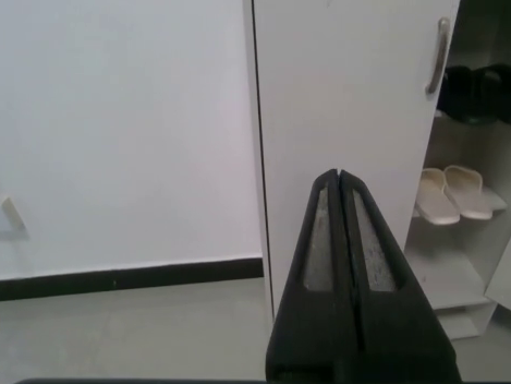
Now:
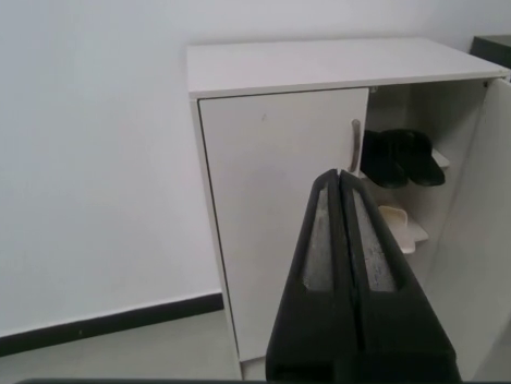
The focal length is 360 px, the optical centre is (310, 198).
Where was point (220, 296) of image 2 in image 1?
[261, 261]
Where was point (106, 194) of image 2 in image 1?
[150, 129]
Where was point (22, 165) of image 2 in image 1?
[69, 85]
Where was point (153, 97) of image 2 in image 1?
[206, 17]
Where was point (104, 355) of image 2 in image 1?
[136, 309]
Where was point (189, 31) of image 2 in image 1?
out of view
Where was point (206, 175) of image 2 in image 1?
[257, 68]
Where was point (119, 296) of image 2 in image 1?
[156, 248]
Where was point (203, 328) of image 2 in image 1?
[239, 295]
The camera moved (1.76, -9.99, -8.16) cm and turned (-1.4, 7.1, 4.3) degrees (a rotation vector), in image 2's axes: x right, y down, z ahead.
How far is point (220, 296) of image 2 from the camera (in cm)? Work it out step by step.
Same point in image 1: (261, 261)
Lens distortion: small
With the camera's turn undone = (261, 261) rotated by (1.4, -7.1, -4.3) degrees = (220, 259)
Shift in y = 259 − 296 = -37 px
Pixels from centre = 259 − 198 = 61 px
Depth = (focal length × move down − pixels from centre × move ahead) / shift = (360 × (-9.99) − 61 × (-8.16)) / (-37) = (-3596.4 − (-497.76)) / (-37) = -3098.64 / (-37) = 83.7 cm
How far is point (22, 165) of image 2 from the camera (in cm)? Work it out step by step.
Same point in image 1: (69, 85)
Lens distortion: small
With the camera's turn undone = (69, 85) rotated by (1.4, -7.1, -4.3) degrees = (-14, 85)
Shift in y = 85 − 165 = -80 px
Pixels from centre = 85 − 198 = -113 px
Depth = (focal length × move down − pixels from centre × move ahead) / shift = (360 × (-9.99) − (-113) × (-8.16)) / (-80) = (-3596.4 − 922.08) / (-80) = -4518.48 / (-80) = 56.5 cm
